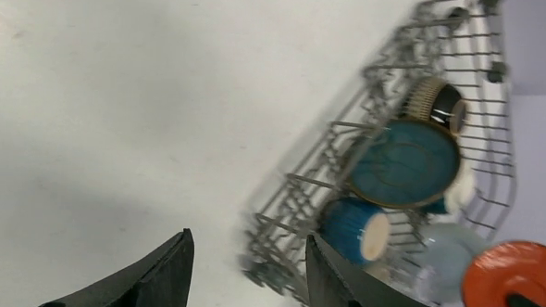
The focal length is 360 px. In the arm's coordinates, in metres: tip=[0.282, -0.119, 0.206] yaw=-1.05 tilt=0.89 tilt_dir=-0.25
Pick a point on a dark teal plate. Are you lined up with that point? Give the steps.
Dark teal plate: pixel (409, 166)
Where the gripper would land if lowered straight down: (100, 164)
Offset right in the image ≈ 0.338 m
Offset up in the image ≈ -0.031 m
Image right, in the arm's axes = (cos(yaw), sin(yaw)) = (cos(-1.05), sin(-1.05)) = (0.498, -0.867)
Image up, in the arm's axes = (-sin(yaw), cos(yaw)) = (0.867, 0.498)
Move = offset right · image right + offset up · image up = 0.338 · (0.498, -0.867) + (-0.031) · (0.867, 0.498) = (0.141, -0.308) m
Target = tip + move = (0.282, -0.119) + (0.141, -0.308) = (0.423, -0.427) m
Length of the move = √(0.141² + (-0.308)²) = 0.339 m
Lined up (within 0.02 m)? 0.339 ≥ 0.02, so no
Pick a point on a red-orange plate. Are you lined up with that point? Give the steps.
Red-orange plate: pixel (525, 268)
Where the gripper would land if lowered straight down: (100, 164)
Offset right in the image ≈ 0.328 m
Offset up in the image ≈ -0.111 m
Image right, in the arm's axes = (cos(yaw), sin(yaw)) = (cos(-1.05), sin(-1.05)) = (0.498, -0.867)
Image up, in the arm's axes = (-sin(yaw), cos(yaw)) = (0.867, 0.498)
Move = offset right · image right + offset up · image up = 0.328 · (0.498, -0.867) + (-0.111) · (0.867, 0.498) = (0.067, -0.340) m
Target = tip + move = (0.282, -0.119) + (0.067, -0.340) = (0.349, -0.459) m
Length of the move = √(0.067² + (-0.340)²) = 0.347 m
Lined up (within 0.02 m)? 0.347 ≥ 0.02, so no
